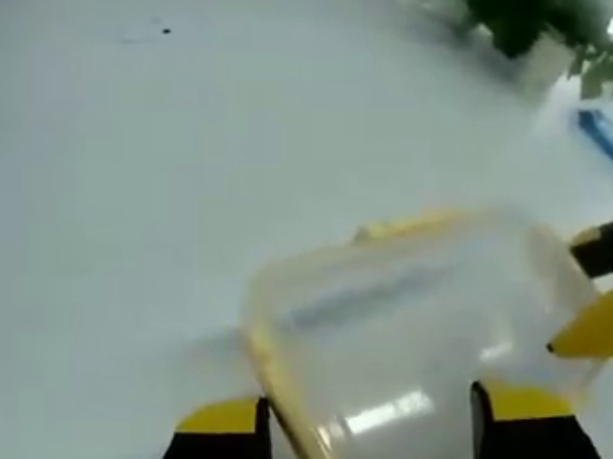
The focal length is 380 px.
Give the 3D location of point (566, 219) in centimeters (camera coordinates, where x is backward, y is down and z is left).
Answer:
(-34.0, -0.9, -27.4)

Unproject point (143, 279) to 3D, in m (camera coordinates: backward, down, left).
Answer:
(-0.195, 0.027, 0.089)

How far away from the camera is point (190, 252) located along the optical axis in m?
0.213

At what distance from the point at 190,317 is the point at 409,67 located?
0.419 m

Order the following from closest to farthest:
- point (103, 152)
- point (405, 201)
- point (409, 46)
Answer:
point (103, 152) → point (405, 201) → point (409, 46)

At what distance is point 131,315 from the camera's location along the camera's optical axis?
0.593ft

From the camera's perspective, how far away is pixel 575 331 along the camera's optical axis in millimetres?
120

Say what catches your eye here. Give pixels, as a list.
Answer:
- white table [37, 161]
- clear plastic container [398, 324]

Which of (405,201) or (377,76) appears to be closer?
(405,201)

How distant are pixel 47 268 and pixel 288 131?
207mm

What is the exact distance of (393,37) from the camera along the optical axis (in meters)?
0.525

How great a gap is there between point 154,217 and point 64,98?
0.158 meters

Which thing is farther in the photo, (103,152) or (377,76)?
(377,76)

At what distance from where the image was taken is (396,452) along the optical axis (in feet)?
0.441

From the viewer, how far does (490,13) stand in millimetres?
523

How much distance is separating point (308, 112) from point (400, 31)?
349mm

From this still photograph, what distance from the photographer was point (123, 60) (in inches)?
12.33

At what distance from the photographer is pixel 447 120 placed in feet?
1.292
